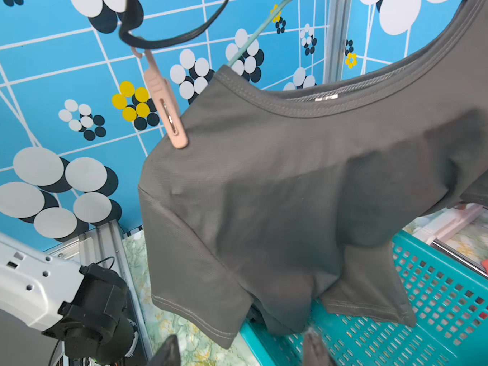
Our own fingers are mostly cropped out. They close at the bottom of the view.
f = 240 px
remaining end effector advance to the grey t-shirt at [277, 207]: 150 mm
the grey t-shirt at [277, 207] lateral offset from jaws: Right by 40 mm
